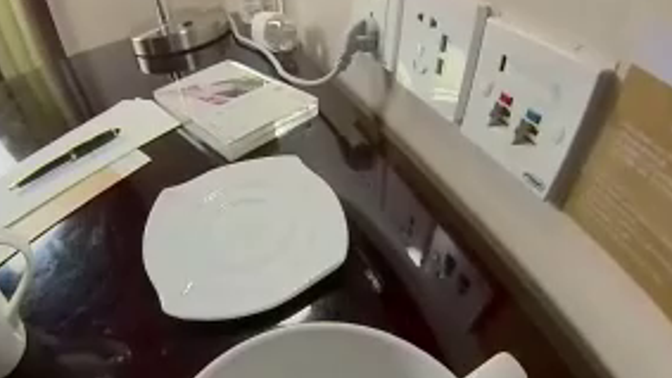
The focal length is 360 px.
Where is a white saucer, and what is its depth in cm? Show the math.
Position in the image: (233, 243)
Endpoints: (148, 270), (340, 206)
Size in pixels = √((340 − 148)² + (270 − 206)²) = 202 px
Real size ≈ 14.1 cm
Depth = focal length × real size / size in pixels = 360 × 14.1 / 202 = 25.1 cm
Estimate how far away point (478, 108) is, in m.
0.231
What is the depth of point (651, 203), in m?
0.138
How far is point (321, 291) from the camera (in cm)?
22.5
